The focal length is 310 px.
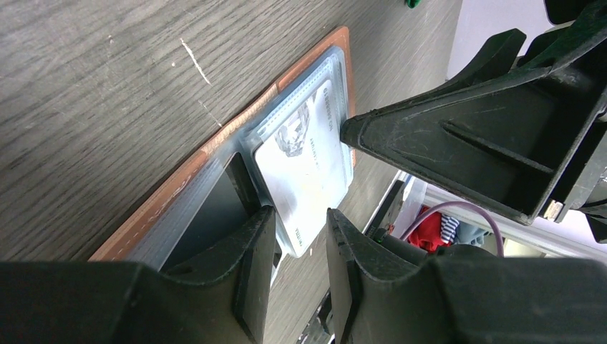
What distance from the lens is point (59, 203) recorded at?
0.248ft

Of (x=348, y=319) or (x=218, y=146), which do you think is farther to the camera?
(x=218, y=146)

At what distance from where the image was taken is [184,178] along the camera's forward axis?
104mm

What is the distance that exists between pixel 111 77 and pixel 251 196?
0.074 m

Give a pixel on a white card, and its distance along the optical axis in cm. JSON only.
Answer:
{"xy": [308, 165], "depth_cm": 15.0}

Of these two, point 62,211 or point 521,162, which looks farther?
point 521,162

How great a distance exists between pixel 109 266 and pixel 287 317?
22.8 cm

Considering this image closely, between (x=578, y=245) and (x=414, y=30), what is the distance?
607 millimetres

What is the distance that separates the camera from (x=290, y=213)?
0.501ft

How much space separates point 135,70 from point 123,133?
17 millimetres

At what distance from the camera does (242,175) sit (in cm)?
12.8

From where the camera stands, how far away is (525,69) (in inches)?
5.11

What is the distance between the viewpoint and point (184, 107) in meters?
0.096

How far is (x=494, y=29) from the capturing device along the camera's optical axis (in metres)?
0.397

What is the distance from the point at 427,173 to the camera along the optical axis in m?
0.136

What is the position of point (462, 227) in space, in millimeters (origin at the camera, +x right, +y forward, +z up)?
(359, 692, -120)

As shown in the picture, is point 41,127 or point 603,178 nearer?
point 41,127

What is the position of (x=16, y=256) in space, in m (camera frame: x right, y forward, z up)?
(-0.068, 0.072, -0.019)
